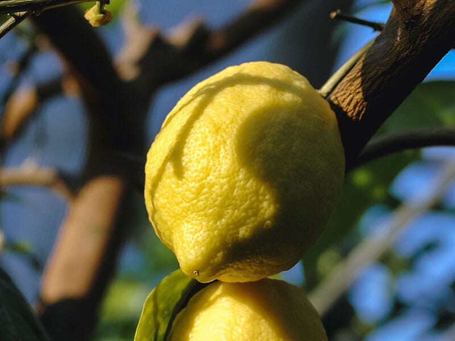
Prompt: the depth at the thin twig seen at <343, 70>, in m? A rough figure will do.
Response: 0.34

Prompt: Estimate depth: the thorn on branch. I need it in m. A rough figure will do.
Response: 0.34

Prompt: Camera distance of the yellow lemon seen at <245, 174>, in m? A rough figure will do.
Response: 0.30

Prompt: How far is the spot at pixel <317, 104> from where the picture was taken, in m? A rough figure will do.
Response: 0.32

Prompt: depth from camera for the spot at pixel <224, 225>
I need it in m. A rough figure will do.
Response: 0.30

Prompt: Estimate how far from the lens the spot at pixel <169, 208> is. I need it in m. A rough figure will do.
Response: 0.31

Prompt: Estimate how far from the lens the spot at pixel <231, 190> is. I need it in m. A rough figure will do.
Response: 0.30

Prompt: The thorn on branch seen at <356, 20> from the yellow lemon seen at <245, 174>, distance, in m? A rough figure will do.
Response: 0.08

